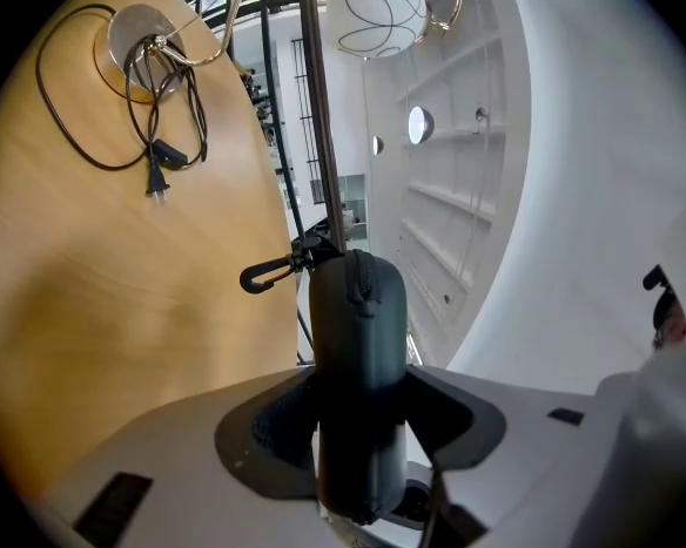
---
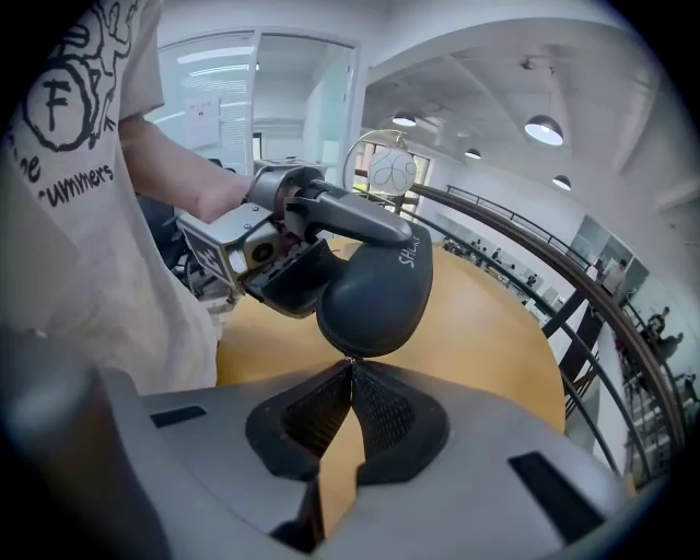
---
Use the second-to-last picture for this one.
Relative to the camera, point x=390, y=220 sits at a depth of 6.14m.
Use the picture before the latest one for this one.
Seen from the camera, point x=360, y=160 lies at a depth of 5.16m.
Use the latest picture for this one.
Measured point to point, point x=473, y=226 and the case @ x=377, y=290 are 6.29m apart.
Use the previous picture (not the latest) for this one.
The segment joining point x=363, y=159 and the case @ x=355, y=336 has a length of 6.33m.
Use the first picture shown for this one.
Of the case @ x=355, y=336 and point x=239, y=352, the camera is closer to the case @ x=355, y=336.
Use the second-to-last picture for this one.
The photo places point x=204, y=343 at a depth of 0.22m.
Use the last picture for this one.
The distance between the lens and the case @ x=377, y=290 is 0.10m.
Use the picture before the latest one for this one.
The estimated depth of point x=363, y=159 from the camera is 5.15m.
